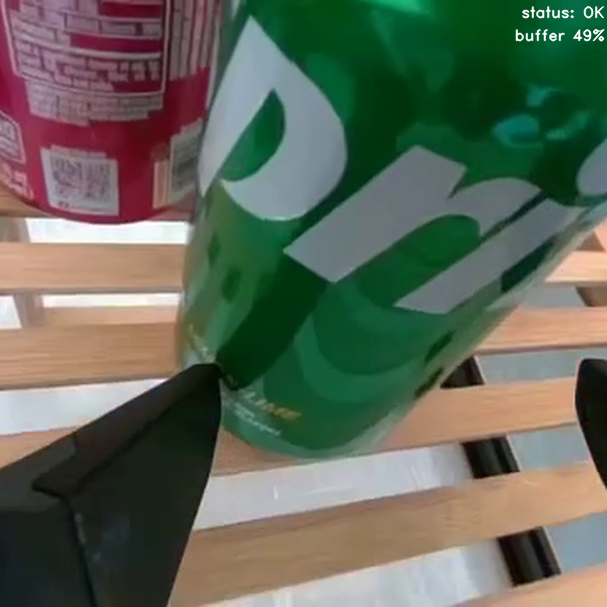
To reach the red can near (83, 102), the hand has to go left.
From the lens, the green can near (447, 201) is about 0.07 m away.
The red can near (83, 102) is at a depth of 0.12 m.
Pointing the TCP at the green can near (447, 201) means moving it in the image up.
